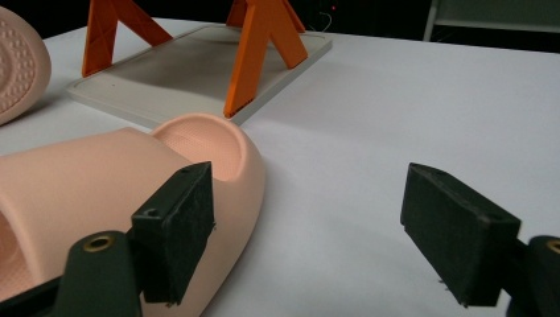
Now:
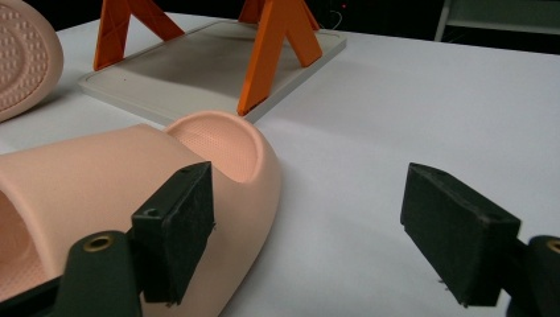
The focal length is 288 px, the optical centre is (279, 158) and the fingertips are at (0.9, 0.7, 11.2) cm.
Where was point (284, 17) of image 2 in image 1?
[268, 20]
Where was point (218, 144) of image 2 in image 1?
[203, 145]
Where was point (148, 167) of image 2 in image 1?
[133, 168]
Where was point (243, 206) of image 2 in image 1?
[227, 203]
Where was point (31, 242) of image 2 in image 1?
[17, 245]
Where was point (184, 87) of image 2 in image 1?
[172, 91]
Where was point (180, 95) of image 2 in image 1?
[168, 99]
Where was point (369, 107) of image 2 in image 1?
[354, 106]
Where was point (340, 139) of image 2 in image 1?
[325, 138]
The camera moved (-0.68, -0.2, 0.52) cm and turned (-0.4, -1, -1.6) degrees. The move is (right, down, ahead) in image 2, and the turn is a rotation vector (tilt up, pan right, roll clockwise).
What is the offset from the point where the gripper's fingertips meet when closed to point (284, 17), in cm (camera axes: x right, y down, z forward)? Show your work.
Same point in image 1: (268, 20)
Lens distortion: small
Without the rotation = (268, 20) rotated by (0.4, 1, 1.6) degrees = (277, 17)
Parallax in x = 277 - 284 = -7 px, too small to triangulate
Estimated depth: about 24.4 cm
Right of the camera = (x - centre x) * depth / focal length = (284 - 279) * 24.4 / 288 = 0.4 cm
Down from the camera = (y - centre y) * depth / focal length = (17 - 158) * 24.4 / 288 = -11.9 cm
From the fingertips = (right, down, depth) - fingertips = (0.4, -11.9, 24.4) - (0.9, 0.7, 11.2) = (-0.5, -12.6, 13.2) cm
Is that point where the fingertips would close? no
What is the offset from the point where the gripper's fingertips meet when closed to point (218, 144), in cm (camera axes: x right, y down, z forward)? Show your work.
Same point in image 1: (203, 145)
Lens distortion: small
Without the rotation = (203, 145) rotated by (0.4, 1, 1.6) degrees = (209, 141)
Parallax in x = 209 - 218 = -9 px, too small to triangulate
Estimated depth: about 19.4 cm
Right of the camera = (x - centre x) * depth / focal length = (218 - 279) * 19.4 / 288 = -4.1 cm
Down from the camera = (y - centre y) * depth / focal length = (144 - 158) * 19.4 / 288 = -0.9 cm
From the fingertips = (right, down, depth) - fingertips = (-4.1, -0.9, 19.4) - (0.9, 0.7, 11.2) = (-5.0, -1.6, 8.2) cm
Is that point where the fingertips would close? no
